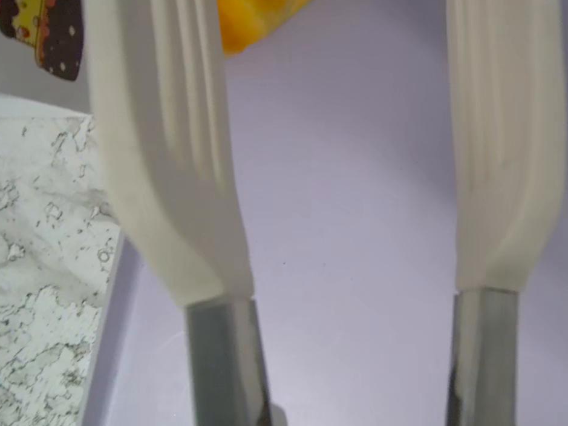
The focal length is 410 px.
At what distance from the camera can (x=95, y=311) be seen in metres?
0.23

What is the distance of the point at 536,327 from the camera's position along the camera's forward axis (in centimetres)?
17.5

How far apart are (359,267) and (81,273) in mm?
143

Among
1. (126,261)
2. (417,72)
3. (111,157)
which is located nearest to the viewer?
(111,157)

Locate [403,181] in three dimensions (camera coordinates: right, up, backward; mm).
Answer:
(58, 14, -187)

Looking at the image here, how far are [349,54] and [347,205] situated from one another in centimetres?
6.7

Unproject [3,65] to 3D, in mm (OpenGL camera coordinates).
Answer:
(-99, 51, -176)

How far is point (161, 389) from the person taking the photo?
8.87 inches

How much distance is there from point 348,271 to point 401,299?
0.03 m

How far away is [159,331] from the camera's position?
0.733 ft

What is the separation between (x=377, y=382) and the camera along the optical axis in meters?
0.20

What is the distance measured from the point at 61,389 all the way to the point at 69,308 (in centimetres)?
4.1

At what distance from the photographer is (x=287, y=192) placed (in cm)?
20.2

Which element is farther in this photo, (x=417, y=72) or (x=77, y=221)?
(x=77, y=221)

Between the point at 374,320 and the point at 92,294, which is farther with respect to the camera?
the point at 92,294

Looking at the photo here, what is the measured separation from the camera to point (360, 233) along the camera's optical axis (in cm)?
19.4

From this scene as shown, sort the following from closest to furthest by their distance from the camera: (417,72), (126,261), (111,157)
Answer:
(111,157) → (417,72) → (126,261)

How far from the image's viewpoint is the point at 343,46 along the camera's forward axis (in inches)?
7.53

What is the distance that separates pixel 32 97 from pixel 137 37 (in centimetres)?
15.2

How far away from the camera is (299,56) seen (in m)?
0.20

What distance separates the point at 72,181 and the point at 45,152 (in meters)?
0.02

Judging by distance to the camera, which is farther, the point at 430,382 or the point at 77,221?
the point at 77,221

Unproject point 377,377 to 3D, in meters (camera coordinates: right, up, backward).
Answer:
(0.047, -0.077, -0.196)
